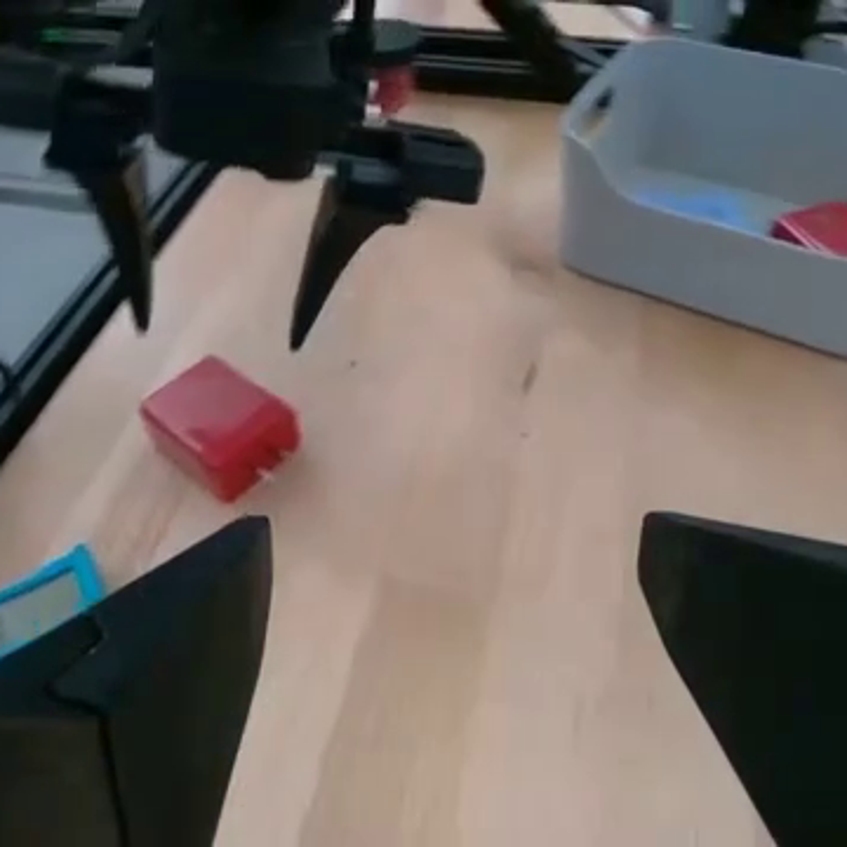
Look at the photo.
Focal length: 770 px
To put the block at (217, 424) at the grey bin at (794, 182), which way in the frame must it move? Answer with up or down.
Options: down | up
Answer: up
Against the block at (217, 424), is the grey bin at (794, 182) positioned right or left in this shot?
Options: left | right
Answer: right
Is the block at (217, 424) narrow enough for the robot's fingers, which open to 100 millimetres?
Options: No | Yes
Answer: Yes
